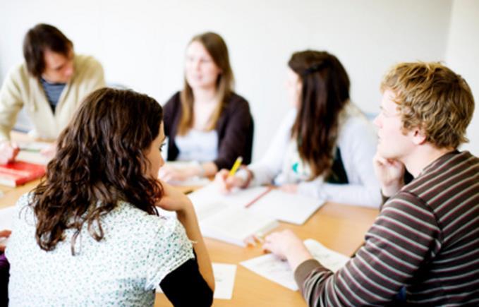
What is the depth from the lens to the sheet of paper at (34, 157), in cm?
193.0
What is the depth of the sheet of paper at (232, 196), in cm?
176.1
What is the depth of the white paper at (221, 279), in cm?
117.1
